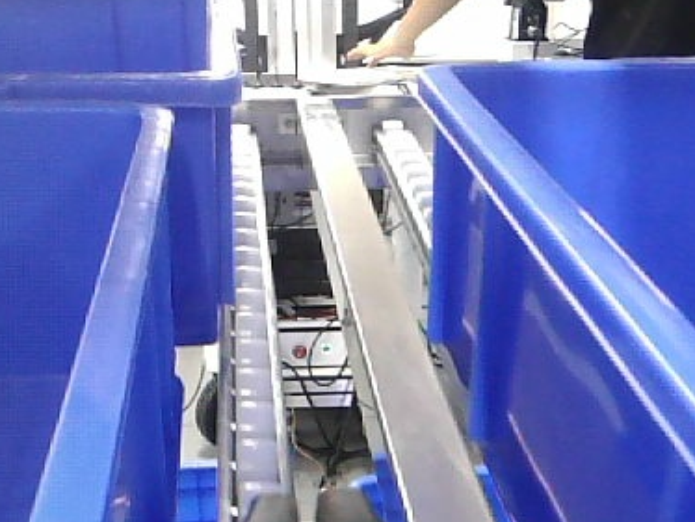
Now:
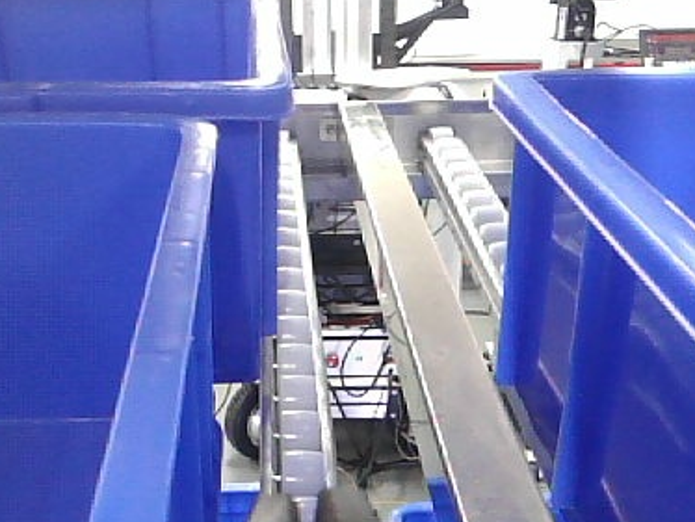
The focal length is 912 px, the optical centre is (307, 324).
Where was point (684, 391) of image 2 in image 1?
[562, 327]
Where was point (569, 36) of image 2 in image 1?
[522, 36]
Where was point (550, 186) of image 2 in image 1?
[464, 169]
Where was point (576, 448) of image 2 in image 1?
[488, 388]
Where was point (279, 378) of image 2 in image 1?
[236, 344]
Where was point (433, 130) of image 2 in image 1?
[385, 124]
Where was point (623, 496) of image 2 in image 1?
[523, 426]
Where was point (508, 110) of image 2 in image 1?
[430, 98]
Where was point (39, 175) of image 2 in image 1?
[15, 156]
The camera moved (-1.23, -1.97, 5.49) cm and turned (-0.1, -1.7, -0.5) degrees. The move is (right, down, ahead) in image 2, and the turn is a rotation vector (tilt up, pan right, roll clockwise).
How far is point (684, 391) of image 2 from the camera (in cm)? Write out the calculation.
In image 1: (562, 327)
Lens distortion: small
Without the rotation = (562, 327) rotated by (0.1, 1.7, 0.5) degrees = (591, 328)
Parallax in x = 591 − 684 = -93 px
Pixels from centre = 591 − 307 = 284 px
Depth = (focal length × move right − pixels from centre × move ahead) ÷ parallax = (912 × (-1.23) − 284 × 5.49) ÷ (-93) = (-1121.76 − 1559.16) ÷ (-93) = -2680.92 ÷ (-93) = 28.8 cm
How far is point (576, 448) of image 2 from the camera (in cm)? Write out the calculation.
In image 1: (488, 388)
Lens distortion: small
Without the rotation = (488, 388) rotated by (0.1, 1.7, 0.5) degrees = (516, 389)
Parallax in x = 516 − 576 = -60 px
Pixels from centre = 516 − 307 = 209 px
Depth = (focal length × move right − pixels from centre × move ahead) ÷ parallax = (912 × (-1.23) − 209 × 5.49) ÷ (-60) = (-1121.76 − 1147.41) ÷ (-60) = -2269.17 ÷ (-60) = 37.8 cm
